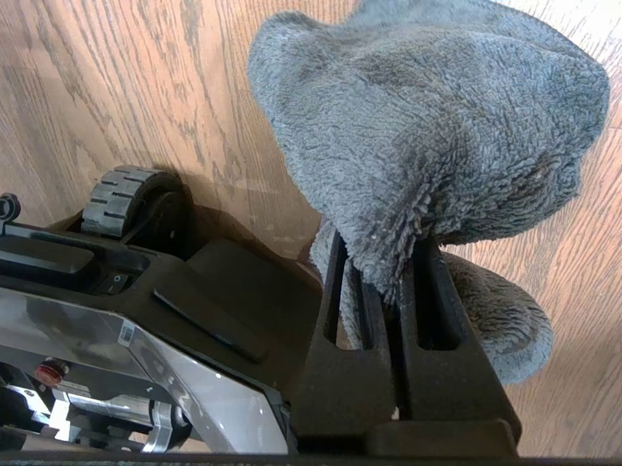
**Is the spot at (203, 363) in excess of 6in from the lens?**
yes

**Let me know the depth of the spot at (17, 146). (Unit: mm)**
Its depth is about 618mm.

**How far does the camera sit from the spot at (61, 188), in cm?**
It's 64.4cm away.

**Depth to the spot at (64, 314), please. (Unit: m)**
0.361m.

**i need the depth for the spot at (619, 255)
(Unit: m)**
Looks like 0.421m.

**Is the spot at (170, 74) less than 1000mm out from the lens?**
yes

